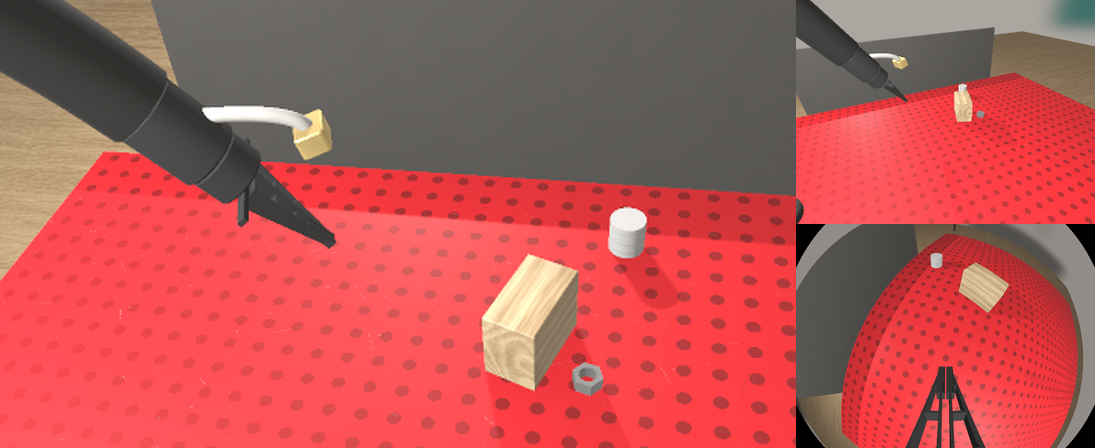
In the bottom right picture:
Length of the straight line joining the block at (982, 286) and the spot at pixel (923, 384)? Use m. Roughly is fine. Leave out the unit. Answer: 0.24
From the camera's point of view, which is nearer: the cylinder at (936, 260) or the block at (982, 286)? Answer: block
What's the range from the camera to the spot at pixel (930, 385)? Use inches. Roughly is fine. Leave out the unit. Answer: 8
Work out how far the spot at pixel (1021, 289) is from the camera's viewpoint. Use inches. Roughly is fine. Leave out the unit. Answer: 11
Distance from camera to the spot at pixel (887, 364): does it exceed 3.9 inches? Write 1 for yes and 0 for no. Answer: 1
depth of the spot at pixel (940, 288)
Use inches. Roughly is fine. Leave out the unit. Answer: 10
